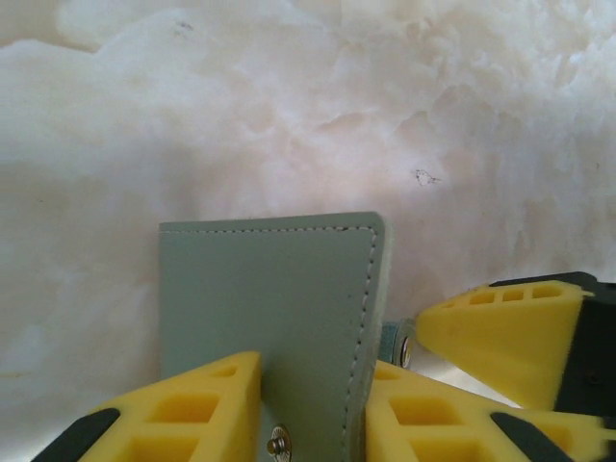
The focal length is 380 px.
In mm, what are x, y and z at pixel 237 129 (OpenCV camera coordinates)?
(-23, -37, 133)

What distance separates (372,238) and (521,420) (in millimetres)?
38

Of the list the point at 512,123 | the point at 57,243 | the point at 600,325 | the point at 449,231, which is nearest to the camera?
the point at 57,243

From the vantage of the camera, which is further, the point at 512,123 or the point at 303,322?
the point at 512,123

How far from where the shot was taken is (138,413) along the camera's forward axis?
0.06 metres

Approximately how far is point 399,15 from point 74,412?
195 millimetres

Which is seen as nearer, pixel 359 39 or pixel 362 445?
pixel 362 445

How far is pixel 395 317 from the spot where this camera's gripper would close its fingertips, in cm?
8.2

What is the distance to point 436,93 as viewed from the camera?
0.583 ft

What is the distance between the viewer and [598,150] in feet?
0.80

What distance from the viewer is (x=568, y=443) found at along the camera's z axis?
0.269 feet

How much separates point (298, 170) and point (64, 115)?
0.253 feet

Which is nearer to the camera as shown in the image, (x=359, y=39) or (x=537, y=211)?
(x=359, y=39)

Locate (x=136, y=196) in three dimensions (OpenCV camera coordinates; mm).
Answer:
(-52, -12, 118)

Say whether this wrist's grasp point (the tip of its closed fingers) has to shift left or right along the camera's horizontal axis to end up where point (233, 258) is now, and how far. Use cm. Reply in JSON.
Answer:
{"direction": "left", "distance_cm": 1.8}

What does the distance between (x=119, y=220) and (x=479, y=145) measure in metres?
0.17

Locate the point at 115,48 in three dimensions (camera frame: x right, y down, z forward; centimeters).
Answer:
(-5.8, -5.7, 11.6)

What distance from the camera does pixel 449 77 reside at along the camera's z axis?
182 mm

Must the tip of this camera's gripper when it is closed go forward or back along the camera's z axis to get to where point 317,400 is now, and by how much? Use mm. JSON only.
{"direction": "back", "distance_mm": 18}

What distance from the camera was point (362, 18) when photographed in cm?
15.8

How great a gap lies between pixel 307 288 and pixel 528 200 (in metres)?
0.18

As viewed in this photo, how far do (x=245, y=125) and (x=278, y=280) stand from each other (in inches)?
2.84

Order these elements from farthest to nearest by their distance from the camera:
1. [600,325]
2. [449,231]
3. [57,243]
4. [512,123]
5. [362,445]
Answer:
[512,123] → [449,231] → [600,325] → [57,243] → [362,445]

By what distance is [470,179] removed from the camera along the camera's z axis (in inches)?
7.39

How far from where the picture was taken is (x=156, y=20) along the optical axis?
0.398 ft

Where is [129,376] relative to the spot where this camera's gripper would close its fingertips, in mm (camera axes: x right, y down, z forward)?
(-54, 10, 23)

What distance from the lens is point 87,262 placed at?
0.11m
